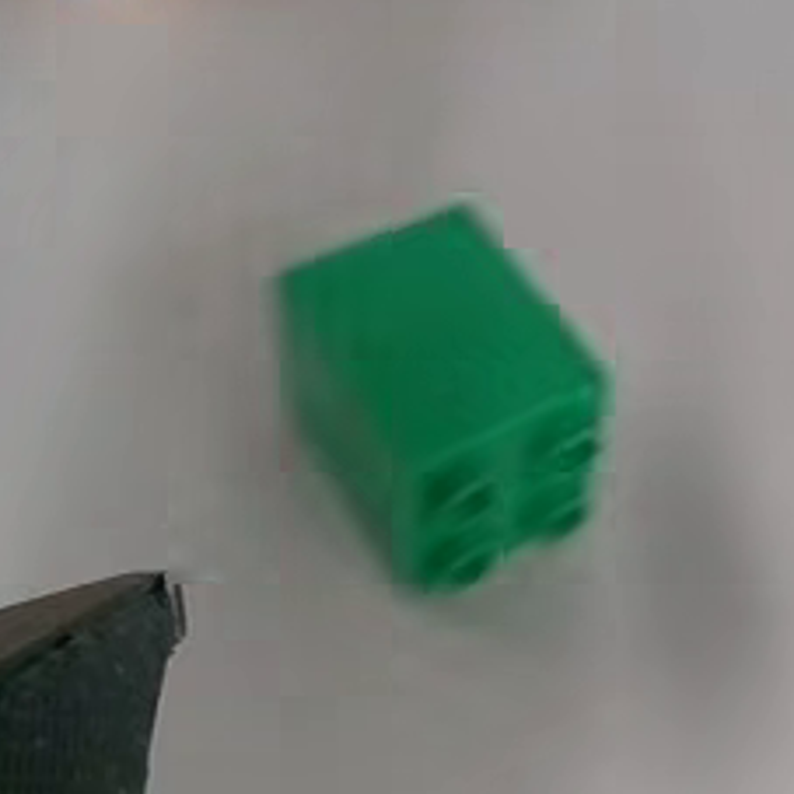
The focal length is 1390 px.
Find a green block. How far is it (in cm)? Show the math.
Pixel: (449, 397)
Edge pixels: (372, 240), (524, 544)
Span in the image = sqrt((524 - 372)^2 + (544 - 240)^2) = 340 px
Physical span ≈ 4.7 cm
Depth = focal length * physical span / span in the image = 1390 * 4.7 / 340 = 19.2 cm
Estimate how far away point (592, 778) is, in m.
0.183
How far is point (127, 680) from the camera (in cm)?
9.3
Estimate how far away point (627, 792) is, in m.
0.182
